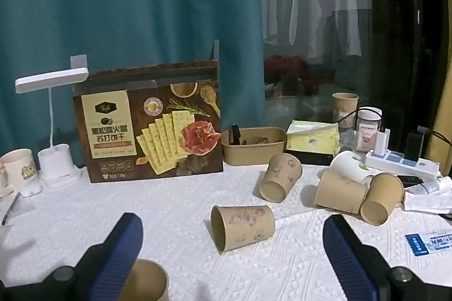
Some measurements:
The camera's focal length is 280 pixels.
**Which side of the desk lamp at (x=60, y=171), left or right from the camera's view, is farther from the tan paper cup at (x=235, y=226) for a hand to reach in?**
left

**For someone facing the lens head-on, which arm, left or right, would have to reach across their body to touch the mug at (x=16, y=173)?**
left

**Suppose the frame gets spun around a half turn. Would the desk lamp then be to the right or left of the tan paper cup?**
right

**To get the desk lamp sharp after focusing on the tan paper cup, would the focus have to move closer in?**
no

